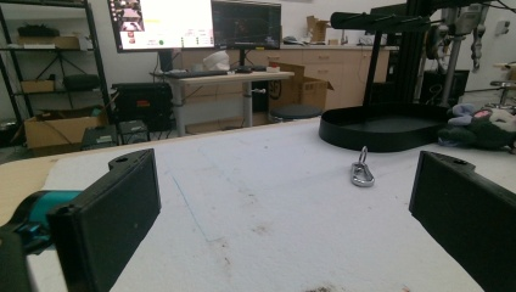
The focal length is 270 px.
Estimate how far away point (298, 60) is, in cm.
267.9
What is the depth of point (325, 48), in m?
2.760
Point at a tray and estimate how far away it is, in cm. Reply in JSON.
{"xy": [394, 124], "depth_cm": 51.0}
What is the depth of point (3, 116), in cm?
249.8
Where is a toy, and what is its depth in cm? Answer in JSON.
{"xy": [482, 129], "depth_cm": 37.2}
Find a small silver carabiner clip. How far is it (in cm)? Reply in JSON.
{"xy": [363, 179], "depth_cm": 29.3}
